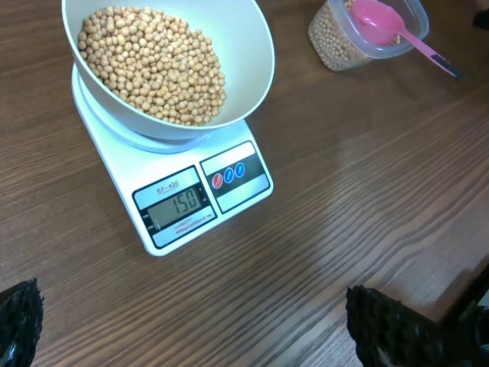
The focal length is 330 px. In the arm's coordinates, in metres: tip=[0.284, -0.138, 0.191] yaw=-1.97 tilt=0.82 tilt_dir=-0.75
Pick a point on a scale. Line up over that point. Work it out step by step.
Scale: at (186, 181)
Going straight down, the gripper lands at: (116, 290)
Offset right in the image ≈ 0.053 m
Offset up in the image ≈ 0.096 m
Image right, in the arm's axes = (cos(yaw), sin(yaw)) = (cos(-1.97), sin(-1.97)) = (-0.389, -0.921)
Image up, in the arm's axes = (-sin(yaw), cos(yaw)) = (0.921, -0.389)
Move = offset right × image right + offset up × image up = 0.053 × (-0.389, -0.921) + 0.096 × (0.921, -0.389) = (0.068, -0.086) m
Goal = tip + move = (0.284, -0.138) + (0.068, -0.086) = (0.352, -0.224) m
Length of the move = √(0.068² + (-0.086)²) = 0.110 m
Lined up to begin with (within 0.02 m)? 0.110 ≥ 0.02, so no
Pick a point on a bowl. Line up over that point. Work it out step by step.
Bowl: at (229, 20)
Going straight down, the gripper lands at: (116, 290)
Offset right in the image ≈ 0.072 m
Offset up in the image ≈ 0.238 m
Image right, in the arm's axes = (cos(yaw), sin(yaw)) = (cos(-1.97), sin(-1.97)) = (-0.389, -0.921)
Image up, in the arm's axes = (-sin(yaw), cos(yaw)) = (0.921, -0.389)
Move = offset right × image right + offset up × image up = 0.072 × (-0.389, -0.921) + 0.238 × (0.921, -0.389) = (0.191, -0.159) m
Goal = tip + move = (0.284, -0.138) + (0.191, -0.159) = (0.475, -0.297) m
Length of the move = √(0.191² + (-0.159)²) = 0.249 m
Lined up to begin with (within 0.02 m)? 0.249 ≥ 0.02, so no
